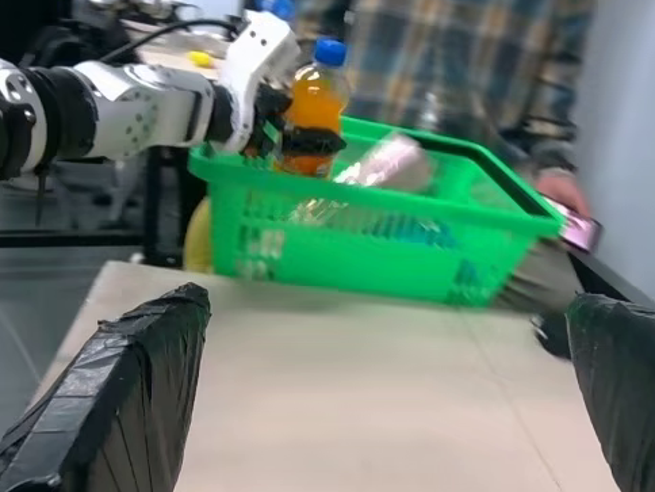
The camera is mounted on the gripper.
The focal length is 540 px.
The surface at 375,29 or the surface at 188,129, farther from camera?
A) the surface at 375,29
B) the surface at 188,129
A
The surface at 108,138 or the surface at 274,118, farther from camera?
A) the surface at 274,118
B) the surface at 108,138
A
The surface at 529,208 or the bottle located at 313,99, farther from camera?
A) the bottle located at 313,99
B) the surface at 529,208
B
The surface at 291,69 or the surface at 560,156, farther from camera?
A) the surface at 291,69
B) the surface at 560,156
B
